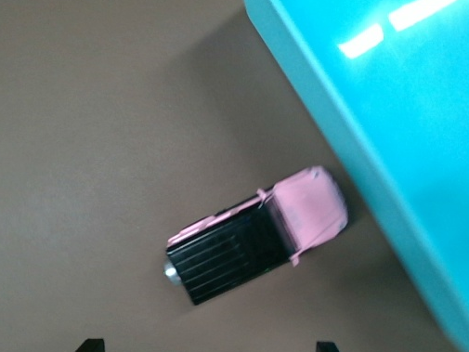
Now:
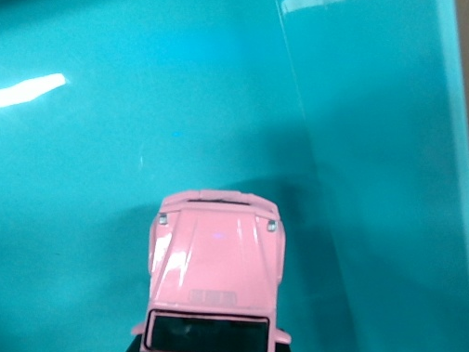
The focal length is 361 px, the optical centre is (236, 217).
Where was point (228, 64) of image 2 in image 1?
out of view
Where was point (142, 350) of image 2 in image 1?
on the gripper
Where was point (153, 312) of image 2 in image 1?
moved
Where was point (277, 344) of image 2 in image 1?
on the gripper
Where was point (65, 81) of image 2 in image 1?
out of view
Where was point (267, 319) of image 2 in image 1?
moved
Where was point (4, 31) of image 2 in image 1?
out of view
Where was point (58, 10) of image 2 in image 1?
out of view
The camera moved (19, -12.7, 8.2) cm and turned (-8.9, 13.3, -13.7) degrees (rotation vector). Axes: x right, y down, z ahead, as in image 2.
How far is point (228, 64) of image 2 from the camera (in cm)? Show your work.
In image 1: out of view, so can't triangulate
Estimated depth: about 17.0 cm
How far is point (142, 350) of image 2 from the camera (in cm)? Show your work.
In image 1: it moves with the camera, so can't triangulate
Estimated depth: about 11.3 cm
